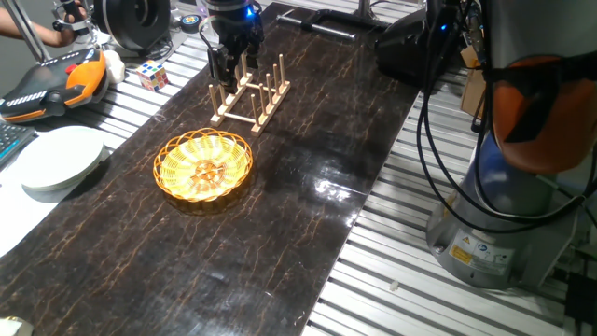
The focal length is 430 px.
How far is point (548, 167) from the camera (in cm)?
48.8
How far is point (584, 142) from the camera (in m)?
0.463
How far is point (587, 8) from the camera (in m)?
0.420
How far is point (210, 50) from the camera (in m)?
0.718
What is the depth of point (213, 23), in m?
0.718
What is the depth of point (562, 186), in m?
0.498
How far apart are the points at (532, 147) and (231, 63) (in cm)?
49.3
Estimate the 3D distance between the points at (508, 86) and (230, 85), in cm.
47.1
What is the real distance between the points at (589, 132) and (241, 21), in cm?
51.3
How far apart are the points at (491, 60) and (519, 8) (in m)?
0.072
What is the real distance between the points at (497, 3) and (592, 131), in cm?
17.1
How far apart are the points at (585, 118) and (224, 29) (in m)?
0.527
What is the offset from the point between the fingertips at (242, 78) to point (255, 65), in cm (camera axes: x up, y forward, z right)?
3.1, 2.3, 2.1
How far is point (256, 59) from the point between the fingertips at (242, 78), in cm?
4.8
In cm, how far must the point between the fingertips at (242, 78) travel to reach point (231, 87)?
5.2
